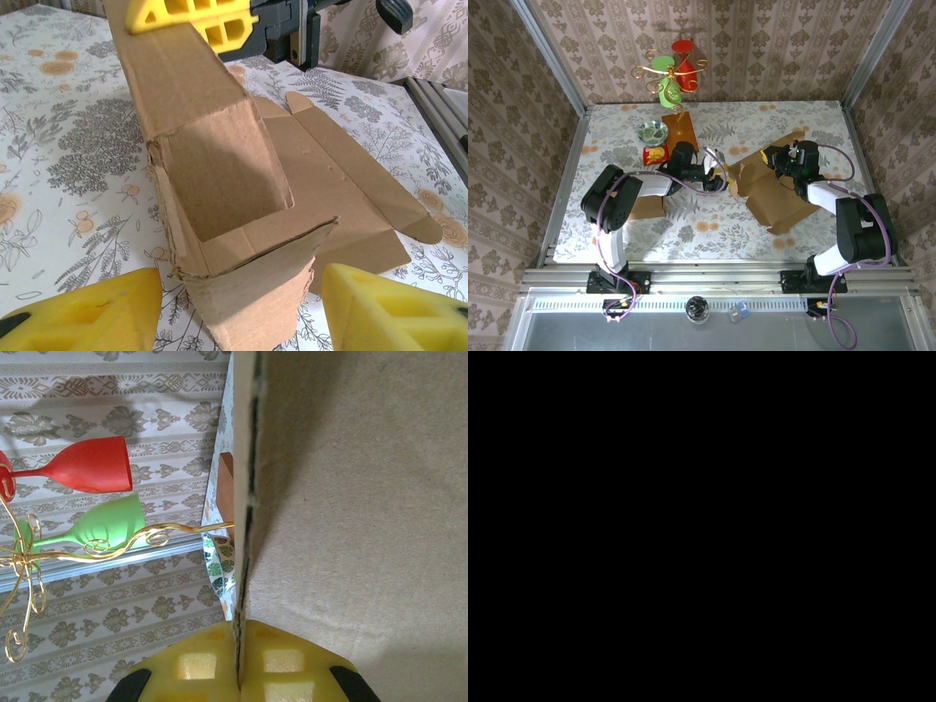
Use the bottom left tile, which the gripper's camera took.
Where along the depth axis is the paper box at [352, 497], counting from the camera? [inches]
5.3 inches or so.
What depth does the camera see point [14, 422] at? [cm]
Its depth is about 41.1 centimetres.
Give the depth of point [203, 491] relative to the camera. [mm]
The depth is 725 millimetres.
